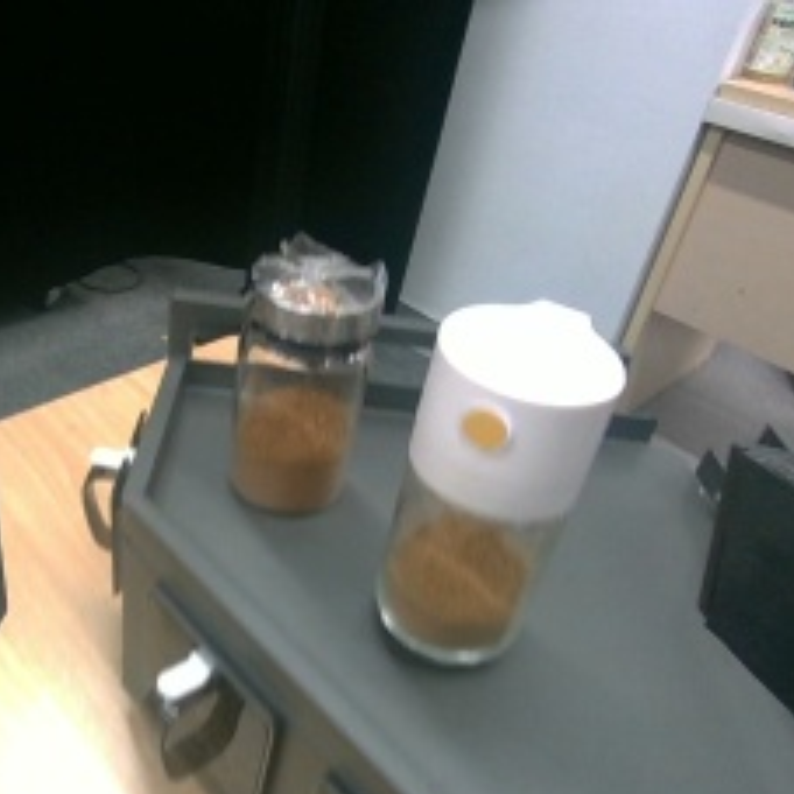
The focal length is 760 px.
Operator: To set a block down between the white cap at (526, 379) and the silver-lidded jar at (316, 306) in the image, which side of the white cap at (526, 379) should it go on, left or right?
Robot: Left.
Operator: If the wrist rolled 180 degrees so the camera is upside down, would the white cap at (526, 379) show up to the right or left of the silver-lidded jar?
Robot: Left.
